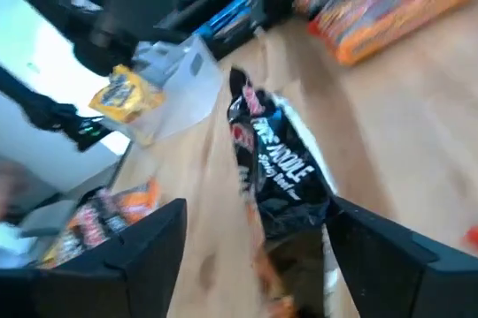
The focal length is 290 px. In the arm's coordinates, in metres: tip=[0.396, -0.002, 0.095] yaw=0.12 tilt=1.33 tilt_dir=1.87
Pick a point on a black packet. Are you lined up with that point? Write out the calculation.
Black packet: pixel (297, 200)
Where the gripper would land if lowered vertically: (353, 312)
Offset right in the image ~ 0.017 m (measured in the arm's xy plane; from this camera angle, the point appears left of the landing spot)
Offset up in the image ~ -0.005 m (measured in the arm's xy plane; from this camera angle, the point appears above the landing spot)
Image right, in the arm's axes = (cos(yaw), sin(yaw)) = (cos(0.12), sin(0.12)) = (0.993, 0.120)
Image up, in the arm's axes = (-sin(yaw), cos(yaw)) = (-0.120, 0.993)
Move = offset right * image right + offset up * image up = 0.017 * (0.993, 0.120) + (-0.005) * (-0.120, 0.993) = (0.017, -0.003) m
Goal = tip + move = (0.396, -0.002) + (0.017, -0.003) = (0.413, -0.005) m
Distance to move = sqrt(0.017**2 + (-0.003)**2) = 0.017 m
Lined up (within 0.02 m)? 0.017 < 0.02, so yes
